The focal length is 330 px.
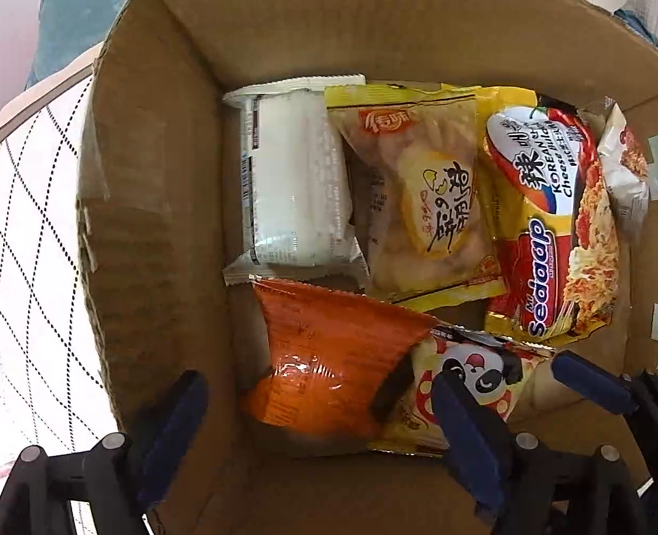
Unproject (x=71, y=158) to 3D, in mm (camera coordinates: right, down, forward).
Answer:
(-177, -79, 166)

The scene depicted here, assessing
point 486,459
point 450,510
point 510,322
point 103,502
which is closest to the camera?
point 103,502

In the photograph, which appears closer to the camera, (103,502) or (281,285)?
(103,502)

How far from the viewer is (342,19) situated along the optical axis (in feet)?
0.370

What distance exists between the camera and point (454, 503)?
0.404ft

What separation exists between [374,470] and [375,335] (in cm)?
9.2

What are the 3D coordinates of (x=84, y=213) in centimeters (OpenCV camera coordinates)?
(-6.9, -1.6, 7.3)

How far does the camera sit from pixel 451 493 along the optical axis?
0.131m

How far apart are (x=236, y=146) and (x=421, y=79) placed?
114mm

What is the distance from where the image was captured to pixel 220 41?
117 millimetres

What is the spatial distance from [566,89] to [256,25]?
0.195m

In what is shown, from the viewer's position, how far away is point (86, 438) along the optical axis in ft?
0.630

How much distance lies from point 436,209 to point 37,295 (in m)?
0.277

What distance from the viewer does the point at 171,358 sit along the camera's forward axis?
109 mm

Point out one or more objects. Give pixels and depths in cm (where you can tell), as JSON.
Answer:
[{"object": "small white packet", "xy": [626, 172]}, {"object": "noodle packet", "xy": [549, 220], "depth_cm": 14.5}, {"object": "yellow biscuit packet", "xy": [422, 199], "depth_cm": 13.7}, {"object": "orange packet", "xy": [326, 364], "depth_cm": 13.2}, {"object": "white wrapped packet", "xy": [289, 178], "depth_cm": 14.3}, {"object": "cardboard box", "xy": [141, 252], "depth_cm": 9.8}]

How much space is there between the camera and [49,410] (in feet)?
0.614

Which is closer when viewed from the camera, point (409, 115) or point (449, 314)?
point (409, 115)

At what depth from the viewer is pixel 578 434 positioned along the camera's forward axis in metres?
0.148
